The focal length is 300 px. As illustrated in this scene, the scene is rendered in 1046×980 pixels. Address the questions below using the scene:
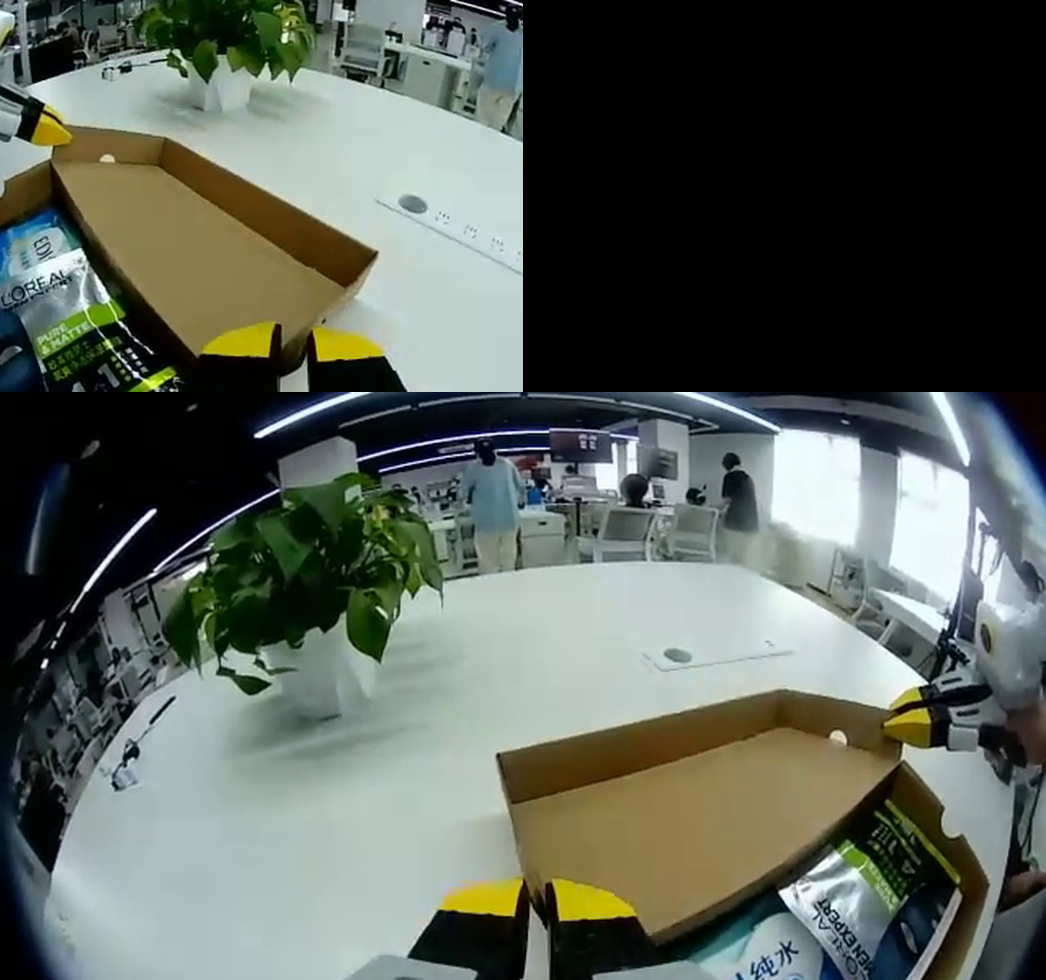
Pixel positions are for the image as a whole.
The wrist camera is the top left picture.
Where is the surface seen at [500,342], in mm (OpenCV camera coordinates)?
(212, 136, 186)

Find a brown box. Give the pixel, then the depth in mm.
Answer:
(205, 238), 248 mm

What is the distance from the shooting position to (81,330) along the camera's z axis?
0.148m

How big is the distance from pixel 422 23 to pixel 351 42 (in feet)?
9.270

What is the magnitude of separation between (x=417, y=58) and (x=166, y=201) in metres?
3.008

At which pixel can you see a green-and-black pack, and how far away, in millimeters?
(83, 349), 138 millimeters

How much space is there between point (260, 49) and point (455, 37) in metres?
5.120

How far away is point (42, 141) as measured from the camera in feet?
0.799

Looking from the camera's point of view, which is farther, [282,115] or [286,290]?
[282,115]

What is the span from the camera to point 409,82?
2.608 meters

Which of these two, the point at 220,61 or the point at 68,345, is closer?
the point at 68,345

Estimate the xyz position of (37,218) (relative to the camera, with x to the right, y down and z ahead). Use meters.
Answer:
(-0.245, 0.025, 0.264)

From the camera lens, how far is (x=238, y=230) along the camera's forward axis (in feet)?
0.936

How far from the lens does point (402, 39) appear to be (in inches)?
162.29

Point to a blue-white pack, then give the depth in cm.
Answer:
[35,238], 24.0 cm

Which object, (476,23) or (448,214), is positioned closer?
(448,214)

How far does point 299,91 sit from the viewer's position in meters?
0.787

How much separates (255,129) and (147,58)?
111.6 centimetres

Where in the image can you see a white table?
(520, 328)

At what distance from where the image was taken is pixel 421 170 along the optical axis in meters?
0.443

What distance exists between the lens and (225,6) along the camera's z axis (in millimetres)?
465
